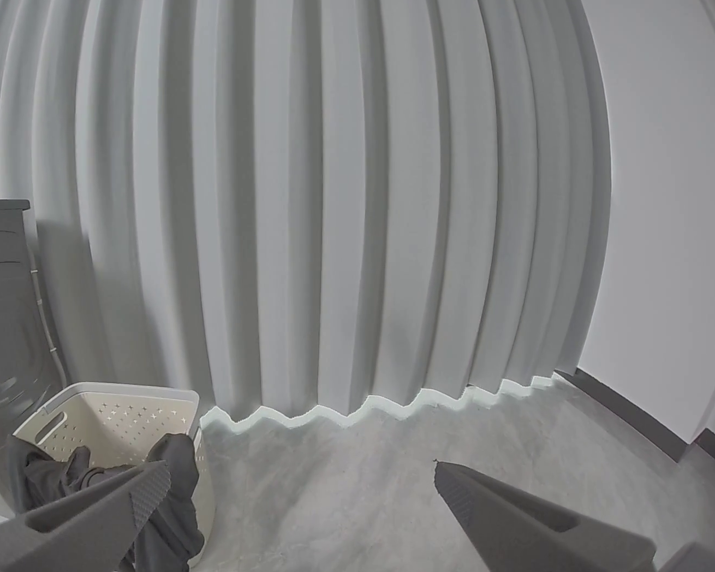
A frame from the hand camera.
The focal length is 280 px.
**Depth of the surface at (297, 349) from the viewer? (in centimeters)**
90.0

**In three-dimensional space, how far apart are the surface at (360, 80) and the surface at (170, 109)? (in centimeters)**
56.1

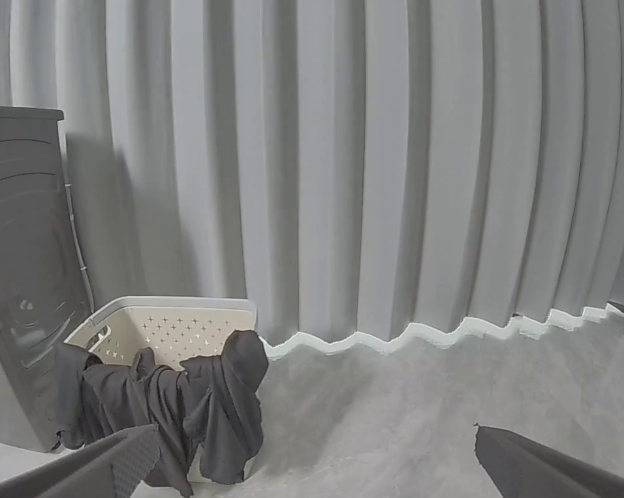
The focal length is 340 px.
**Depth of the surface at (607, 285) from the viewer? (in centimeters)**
123.6

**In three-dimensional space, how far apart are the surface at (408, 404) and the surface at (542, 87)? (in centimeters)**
113.5

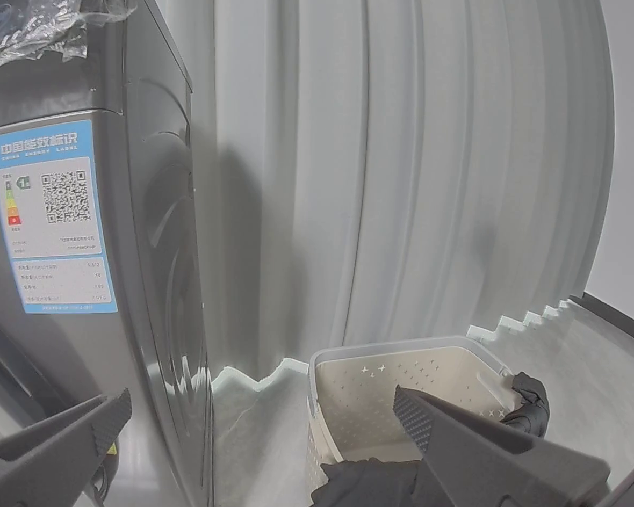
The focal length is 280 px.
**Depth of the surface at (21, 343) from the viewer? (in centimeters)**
11.9

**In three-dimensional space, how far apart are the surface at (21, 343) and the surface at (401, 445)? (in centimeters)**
83.4

